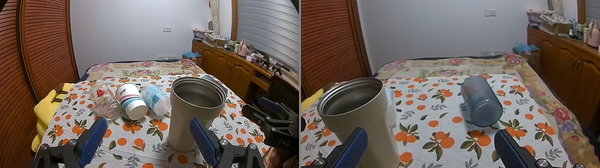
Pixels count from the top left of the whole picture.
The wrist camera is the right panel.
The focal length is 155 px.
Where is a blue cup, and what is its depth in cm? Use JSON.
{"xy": [480, 104], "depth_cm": 25.3}
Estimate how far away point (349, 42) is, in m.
1.200
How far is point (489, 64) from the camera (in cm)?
127.9
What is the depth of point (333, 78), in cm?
99.2
